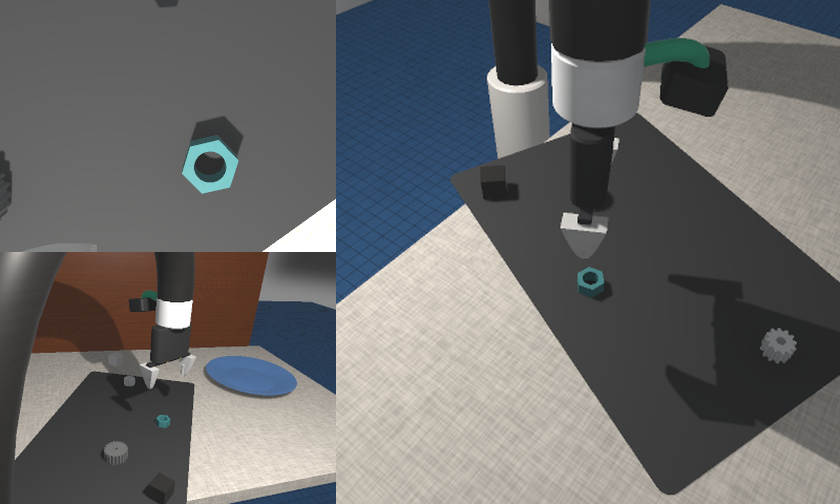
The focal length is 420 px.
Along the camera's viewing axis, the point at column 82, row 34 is 9 inches out.
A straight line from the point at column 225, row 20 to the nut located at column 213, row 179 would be 3 inches long.
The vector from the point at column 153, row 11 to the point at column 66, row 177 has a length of 4 inches.
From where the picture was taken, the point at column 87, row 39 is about 9 inches away.
